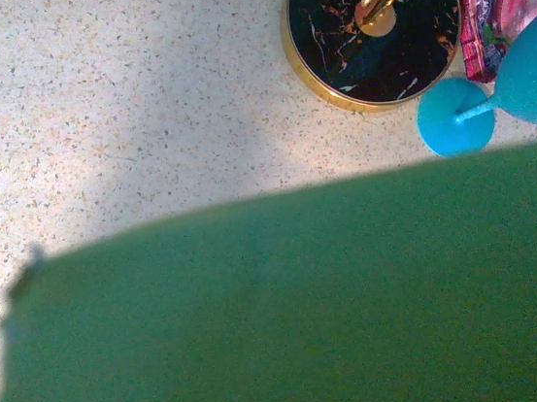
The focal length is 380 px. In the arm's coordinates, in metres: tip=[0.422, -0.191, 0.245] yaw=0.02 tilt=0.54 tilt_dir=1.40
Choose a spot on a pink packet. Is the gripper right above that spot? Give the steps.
Pink packet: pixel (497, 13)
Spot straight below the gripper: (214, 273)
Gap right in the picture ≈ 0.242 m
Gap up in the picture ≈ 0.223 m
Picture right, in the arm's axes = (cos(yaw), sin(yaw)) = (cos(0.02), sin(0.02)) = (1.000, 0.020)
Picture up, in the arm's axes = (-sin(yaw), cos(yaw)) = (-0.020, 1.000)
Move = gap right * picture right + gap up * picture up = 0.242 * (1.000, 0.020) + 0.223 * (-0.020, 1.000) = (0.238, 0.228) m
New position = tip + move = (0.422, -0.191) + (0.238, 0.228) = (0.660, 0.037) m
Length of the move = sqrt(0.238^2 + 0.228^2) = 0.330 m
Lined up (within 0.02 m)? 0.330 >= 0.02, so no
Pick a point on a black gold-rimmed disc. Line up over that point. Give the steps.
Black gold-rimmed disc: pixel (359, 71)
Spot straight below the gripper: (214, 273)
Gap right in the picture ≈ 0.120 m
Gap up in the picture ≈ 0.170 m
Picture right, in the arm's axes = (cos(yaw), sin(yaw)) = (cos(0.02), sin(0.02)) = (1.000, 0.020)
Picture up, in the arm's axes = (-sin(yaw), cos(yaw)) = (-0.020, 1.000)
Move = gap right * picture right + gap up * picture up = 0.120 * (1.000, 0.020) + 0.170 * (-0.020, 1.000) = (0.117, 0.172) m
New position = tip + move = (0.422, -0.191) + (0.117, 0.172) = (0.539, -0.019) m
Length of the move = sqrt(0.117^2 + 0.172^2) = 0.208 m
Lined up before moving (within 0.02 m)? 0.208 >= 0.02, so no
